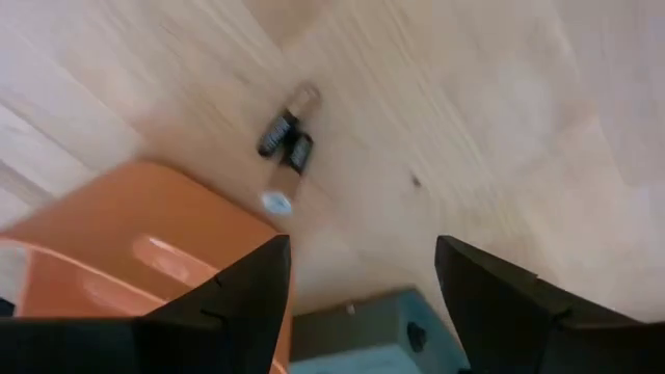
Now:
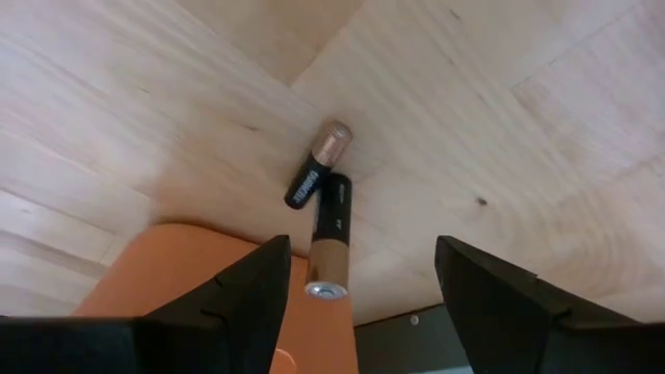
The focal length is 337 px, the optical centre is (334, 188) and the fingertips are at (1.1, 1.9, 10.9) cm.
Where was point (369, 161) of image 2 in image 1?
[330, 125]
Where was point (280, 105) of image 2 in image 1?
[270, 62]
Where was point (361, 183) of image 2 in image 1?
[320, 146]
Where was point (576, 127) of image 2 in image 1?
[485, 120]
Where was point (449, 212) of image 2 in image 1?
[391, 189]
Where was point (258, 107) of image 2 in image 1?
[252, 61]
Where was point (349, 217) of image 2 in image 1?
[306, 175]
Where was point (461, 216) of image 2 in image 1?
[401, 195]
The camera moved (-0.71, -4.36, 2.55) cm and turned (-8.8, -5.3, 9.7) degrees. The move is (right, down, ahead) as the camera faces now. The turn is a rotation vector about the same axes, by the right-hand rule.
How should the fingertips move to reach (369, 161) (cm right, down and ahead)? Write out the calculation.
In image 1: (330, 125)
Lens distortion: small
Without the rotation = (330, 125) rotated by (8.8, 5.3, -9.7) degrees = (346, 68)
Shift in y = 68 - 161 = -93 px
Pixels from centre = 68 - 188 = -120 px
Depth = (focal length · move down - pixels from centre · move ahead) / shift = (337 · (-4.36) - (-120) · 2.55) / (-93) = (-1469.32 - (-306)) / (-93) = -1163.32 / (-93) = 12.5 cm
Right of the camera = (x - centre x) · depth / focal length = (369 - 334) · 12.5 / 337 = 1.3 cm
Down from the camera = (y - centre y) · depth / focal length = (161 - 188) · 12.5 / 337 = -1.0 cm
Offset = (right, down, depth) - fingertips = (1.3, -1.0, 12.5) - (1.1, 1.9, 10.9) = (0.2, -2.9, 1.6) cm
Is that point where the fingertips would close? no
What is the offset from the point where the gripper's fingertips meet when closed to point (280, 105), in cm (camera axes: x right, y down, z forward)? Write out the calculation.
In image 1: (270, 62)
Lens distortion: small
Without the rotation = (270, 62) rotated by (8.8, 5.3, -9.7) degrees = (273, 13)
Shift in y = 13 - 105 = -92 px
Pixels from centre = 13 - 188 = -175 px
Depth = (focal length · move down - pixels from centre · move ahead) / shift = (337 · (-4.36) - (-175) · 2.55) / (-92) = (-1469.32 - (-446.25)) / (-92) = -1023.07 / (-92) = 11.1 cm
Right of the camera = (x - centre x) · depth / focal length = (280 - 334) · 11.1 / 337 = -1.8 cm
Down from the camera = (y - centre y) · depth / focal length = (105 - 188) · 11.1 / 337 = -2.7 cm
Offset = (right, down, depth) - fingertips = (-1.8, -2.7, 11.1) - (1.1, 1.9, 10.9) = (-2.9, -4.6, 0.2) cm
Is that point where the fingertips would close? no
